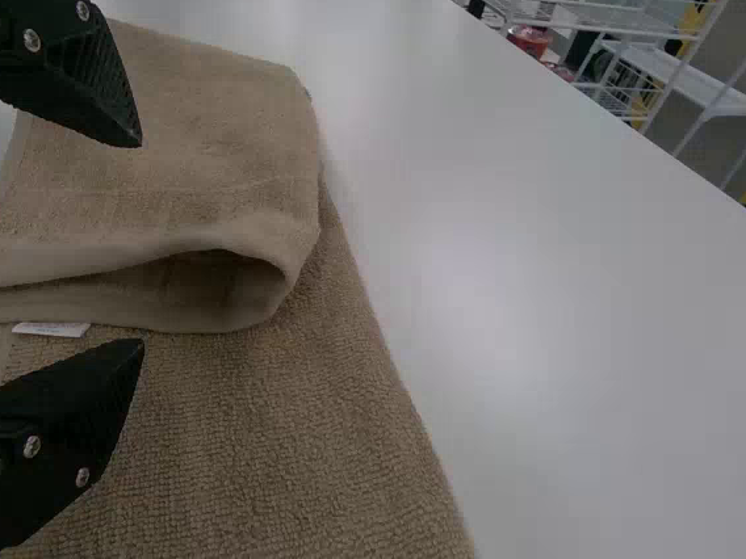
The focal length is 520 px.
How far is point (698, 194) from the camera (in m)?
0.400
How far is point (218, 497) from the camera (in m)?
0.169
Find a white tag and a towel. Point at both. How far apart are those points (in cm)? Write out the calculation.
White tag: at (71, 330), depth: about 21.1 cm
Towel: at (145, 256), depth: about 21.3 cm
Gap in the image plane: about 4.3 cm
Depth gap = 21.3 - 21.1 = 0.2 cm
Straight-line distance = sqrt(gap in the image plane^2 + depth gap^2) = sqrt(4.3^2 + 0.2^2) = 4.3 cm
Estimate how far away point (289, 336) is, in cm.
22.7
